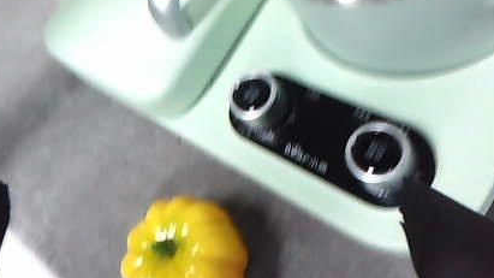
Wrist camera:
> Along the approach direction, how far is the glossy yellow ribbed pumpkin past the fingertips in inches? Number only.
6.3
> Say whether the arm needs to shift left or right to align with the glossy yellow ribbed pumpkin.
left
